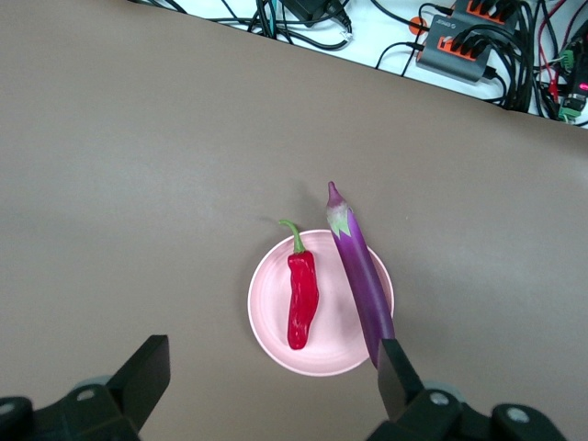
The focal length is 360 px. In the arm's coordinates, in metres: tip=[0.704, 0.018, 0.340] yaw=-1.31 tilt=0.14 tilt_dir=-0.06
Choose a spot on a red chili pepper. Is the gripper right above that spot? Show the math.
Red chili pepper: at (300, 262)
Where the gripper would land: (279, 281)
Gap right in the picture ≈ 0.029 m
Gap up in the picture ≈ 0.027 m
Picture right, in the arm's axes = (cos(yaw), sin(yaw)) = (cos(-1.31), sin(-1.31)) = (0.258, -0.966)
Picture up, in the arm's axes = (-sin(yaw), cos(yaw)) = (0.966, 0.258)
Move = gap right · picture right + gap up · picture up = 0.029 · (0.258, -0.966) + 0.027 · (0.966, 0.258) = (0.034, -0.021) m
New position = tip + move = (0.704, 0.018) + (0.034, -0.021) = (0.738, -0.003) m
Distance to move = √(0.034² + (-0.021)²) = 0.040 m
Lined up (within 0.02 m)? 0.040 ≥ 0.02, so no
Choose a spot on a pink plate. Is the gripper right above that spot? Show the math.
Pink plate: at (335, 348)
Where the gripper would land: (279, 281)
Gap right in the picture ≈ 0.077 m
Gap up in the picture ≈ -0.095 m
Picture right, in the arm's axes = (cos(yaw), sin(yaw)) = (cos(-1.31), sin(-1.31)) = (0.258, -0.966)
Picture up, in the arm's axes = (-sin(yaw), cos(yaw)) = (0.966, 0.258)
Move = gap right · picture right + gap up · picture up = 0.077 · (0.258, -0.966) + (-0.095) · (0.966, 0.258) = (-0.072, -0.099) m
New position = tip + move = (0.704, 0.018) + (-0.072, -0.099) = (0.632, -0.081) m
Distance to move = √((-0.072)² + (-0.099)²) = 0.122 m
Lined up (within 0.02 m)? 0.122 ≥ 0.02, so no
